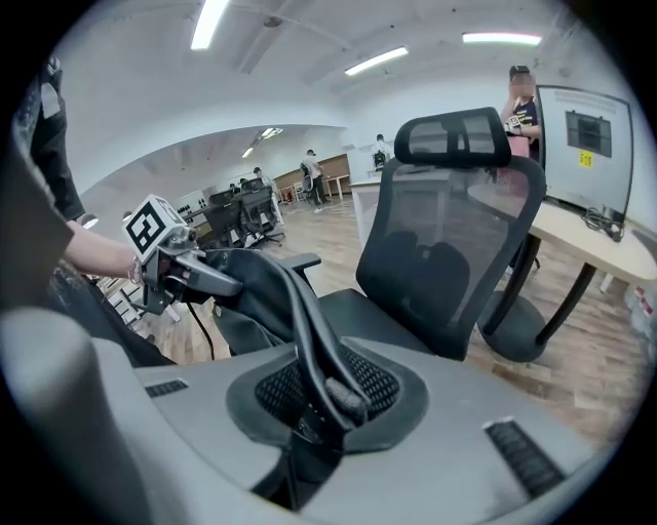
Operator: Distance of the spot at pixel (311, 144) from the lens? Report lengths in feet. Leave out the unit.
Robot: 13.9
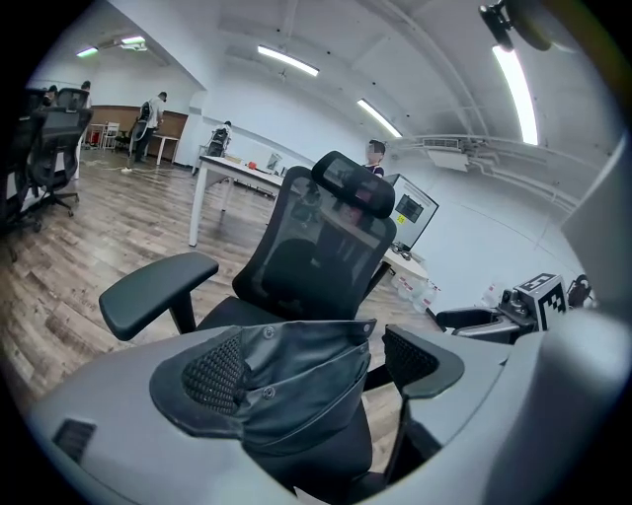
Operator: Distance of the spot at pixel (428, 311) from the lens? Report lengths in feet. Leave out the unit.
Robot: 7.5
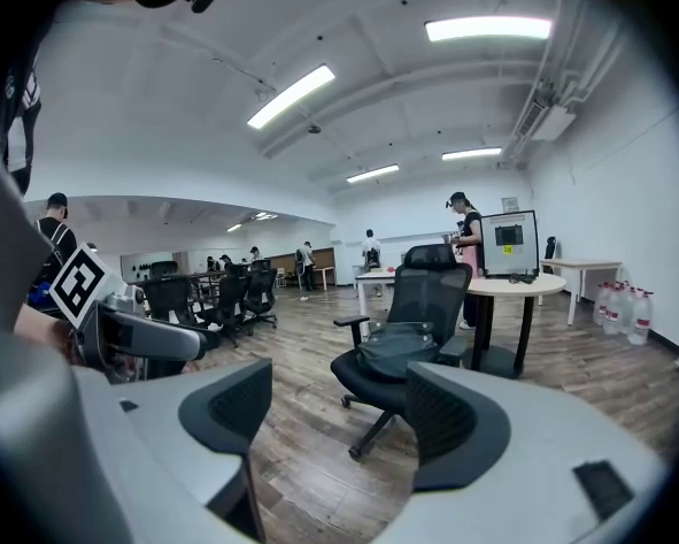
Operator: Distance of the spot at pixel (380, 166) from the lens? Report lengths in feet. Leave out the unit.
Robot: 13.0
